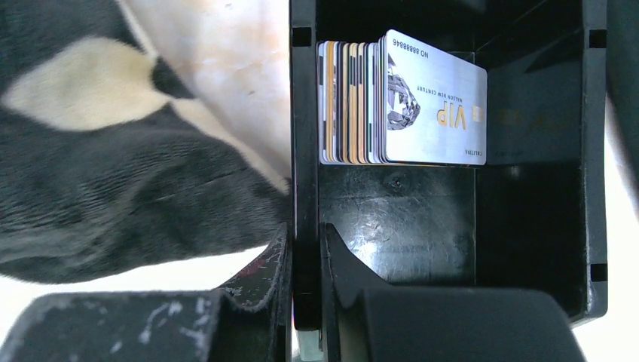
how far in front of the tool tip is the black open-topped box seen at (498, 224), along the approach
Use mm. 12
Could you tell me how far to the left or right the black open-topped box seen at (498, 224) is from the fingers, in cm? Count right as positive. 10
